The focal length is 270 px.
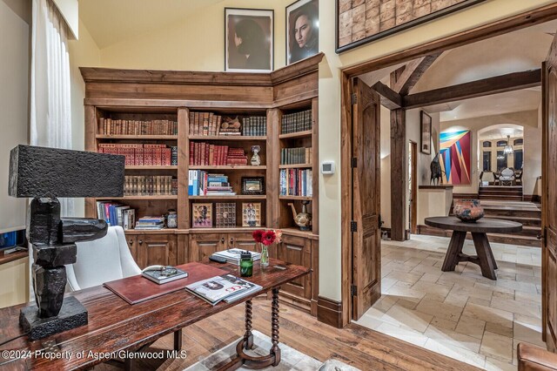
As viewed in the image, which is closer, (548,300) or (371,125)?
(548,300)

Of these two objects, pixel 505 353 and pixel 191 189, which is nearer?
pixel 505 353

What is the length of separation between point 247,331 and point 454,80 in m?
6.87

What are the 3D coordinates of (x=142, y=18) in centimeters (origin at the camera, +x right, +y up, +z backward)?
(-159, 195, -317)

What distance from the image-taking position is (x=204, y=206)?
3.25 meters

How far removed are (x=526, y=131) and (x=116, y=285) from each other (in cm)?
1262

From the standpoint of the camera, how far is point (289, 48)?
11.1 feet

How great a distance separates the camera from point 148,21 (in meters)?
3.23

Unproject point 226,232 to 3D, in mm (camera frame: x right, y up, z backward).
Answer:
(-599, -538, -3129)

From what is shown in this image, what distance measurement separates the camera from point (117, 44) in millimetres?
3330

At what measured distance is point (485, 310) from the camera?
289 cm

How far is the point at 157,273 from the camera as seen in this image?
1.75 m

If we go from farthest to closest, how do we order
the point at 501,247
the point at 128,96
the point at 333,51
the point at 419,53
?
the point at 501,247, the point at 128,96, the point at 333,51, the point at 419,53

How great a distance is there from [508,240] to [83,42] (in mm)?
8086

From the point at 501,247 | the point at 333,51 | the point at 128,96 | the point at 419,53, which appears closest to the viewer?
the point at 419,53

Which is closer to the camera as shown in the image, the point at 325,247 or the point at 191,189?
the point at 325,247

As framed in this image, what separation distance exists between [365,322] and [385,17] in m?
2.70

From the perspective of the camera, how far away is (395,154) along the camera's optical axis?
6.23 meters

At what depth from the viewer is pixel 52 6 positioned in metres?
2.24

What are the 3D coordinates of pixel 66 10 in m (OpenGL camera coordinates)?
(-1.86, 1.54, -2.38)

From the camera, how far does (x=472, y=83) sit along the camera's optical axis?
505 centimetres

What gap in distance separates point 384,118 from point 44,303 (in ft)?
23.6

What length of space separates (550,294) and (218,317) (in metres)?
2.77
